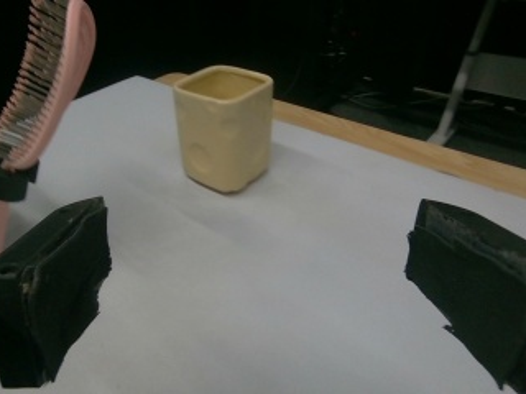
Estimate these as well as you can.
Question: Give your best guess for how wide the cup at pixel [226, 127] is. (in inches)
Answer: I'd put it at 3.9 in.

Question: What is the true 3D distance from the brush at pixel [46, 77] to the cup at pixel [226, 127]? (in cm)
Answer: Around 16.0 cm, point to point.

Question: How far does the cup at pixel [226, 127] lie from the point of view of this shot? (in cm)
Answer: The cup at pixel [226, 127] sits about 33.1 cm away.

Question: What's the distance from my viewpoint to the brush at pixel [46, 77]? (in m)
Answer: About 0.215 m.

